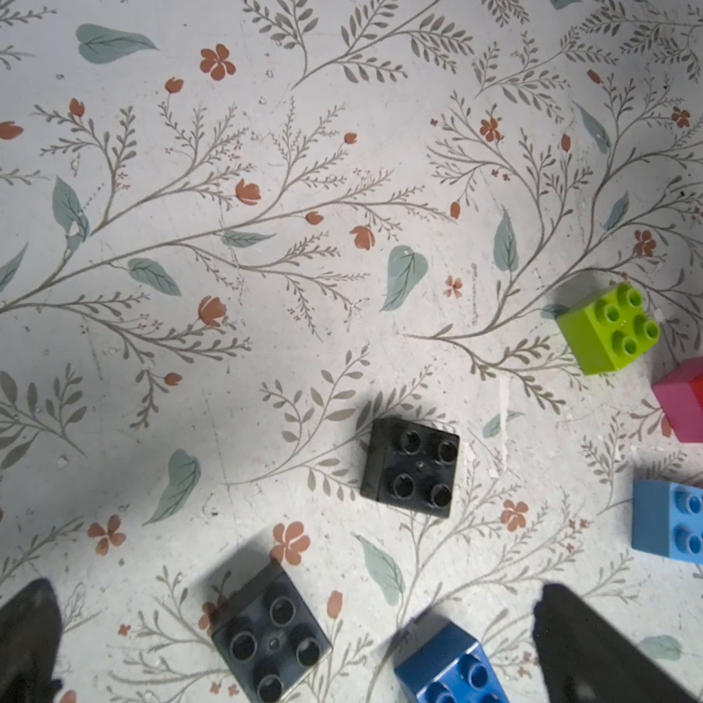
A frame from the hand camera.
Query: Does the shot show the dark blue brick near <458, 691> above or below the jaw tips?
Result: below
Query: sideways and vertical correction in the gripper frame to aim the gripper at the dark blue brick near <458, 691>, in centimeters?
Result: right: 5.5 centimeters and down: 9.8 centimeters
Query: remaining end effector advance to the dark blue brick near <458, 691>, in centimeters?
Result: approximately 3.7 centimeters
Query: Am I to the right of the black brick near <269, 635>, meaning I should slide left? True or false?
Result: true
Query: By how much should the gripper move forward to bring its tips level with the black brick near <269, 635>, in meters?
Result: approximately 0.037 meters
